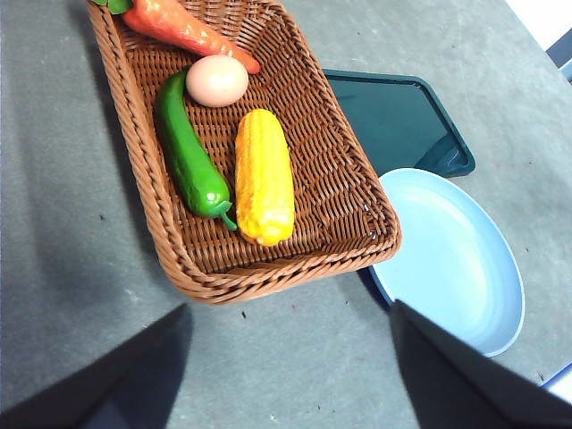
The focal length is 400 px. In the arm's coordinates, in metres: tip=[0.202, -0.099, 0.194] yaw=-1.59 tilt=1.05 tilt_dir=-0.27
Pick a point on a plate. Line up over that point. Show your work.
Plate: pixel (453, 270)
Spot straight below the gripper: (181, 421)
Gap right in the picture: about 0.259 m
Gap up in the picture: about 0.160 m
Picture right, in the arm's axes = (cos(yaw), sin(yaw)) = (cos(-1.59), sin(-1.59)) = (-0.019, -1.000)
Picture up, in the arm's axes = (-sin(yaw), cos(yaw)) = (1.000, -0.019)
Move = gap right * picture right + gap up * picture up = 0.259 * (-0.019, -1.000) + 0.160 * (1.000, -0.019) = (0.155, -0.262) m
New position = tip + move = (0.202, -0.099) + (0.155, -0.262) = (0.357, -0.361) m
Distance to move = sqrt(0.155^2 + (-0.262)^2) = 0.304 m
Lined up to begin with (within 0.02 m)? 0.304 >= 0.02, so no
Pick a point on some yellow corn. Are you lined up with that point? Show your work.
Yellow corn: pixel (264, 187)
Spot straight below the gripper: (181, 421)
Gap right in the picture: about 0.025 m
Gap up in the picture: about 0.148 m
Picture right, in the arm's axes = (cos(yaw), sin(yaw)) = (cos(-1.59), sin(-1.59)) = (-0.019, -1.000)
Picture up, in the arm's axes = (-sin(yaw), cos(yaw)) = (1.000, -0.019)
Move = gap right * picture right + gap up * picture up = 0.025 * (-0.019, -1.000) + 0.148 * (1.000, -0.019) = (0.148, -0.028) m
New position = tip + move = (0.202, -0.099) + (0.148, -0.028) = (0.350, -0.127) m
Distance to move = sqrt(0.148^2 + (-0.028)^2) = 0.151 m
Lined up (within 0.02 m)? 0.151 >= 0.02, so no
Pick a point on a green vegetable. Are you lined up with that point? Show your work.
Green vegetable: pixel (203, 188)
Spot straight below the gripper: (181, 421)
Gap right in the picture: about -0.018 m, after correcting for the viewing angle (in raw pixels, the point is right of the landing spot)
Gap up in the picture: about 0.144 m
Picture right, in the arm's axes = (cos(yaw), sin(yaw)) = (cos(-1.59), sin(-1.59)) = (-0.019, -1.000)
Picture up, in the arm's axes = (-sin(yaw), cos(yaw)) = (1.000, -0.019)
Move = gap right * picture right + gap up * picture up = -0.018 * (-0.019, -1.000) + 0.144 * (1.000, -0.019) = (0.144, 0.015) m
New position = tip + move = (0.202, -0.099) + (0.144, 0.015) = (0.346, -0.084) m
Distance to move = sqrt(0.144^2 + 0.015^2) = 0.145 m
Lined up (within 0.02 m)? 0.145 >= 0.02, so no
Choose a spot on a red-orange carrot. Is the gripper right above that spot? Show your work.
Red-orange carrot: pixel (164, 20)
Spot straight below the gripper: (181, 421)
Gap right in the picture: about -0.074 m
Gap up in the picture: about 0.277 m
Picture right, in the arm's axes = (cos(yaw), sin(yaw)) = (cos(-1.59), sin(-1.59)) = (-0.019, -1.000)
Picture up, in the arm's axes = (-sin(yaw), cos(yaw)) = (1.000, -0.019)
Move = gap right * picture right + gap up * picture up = -0.074 * (-0.019, -1.000) + 0.277 * (1.000, -0.019) = (0.278, 0.069) m
New position = tip + move = (0.202, -0.099) + (0.278, 0.069) = (0.480, -0.030) m
Distance to move = sqrt(0.278^2 + 0.069^2) = 0.286 m
Lined up (within 0.02 m)? 0.286 >= 0.02, so no
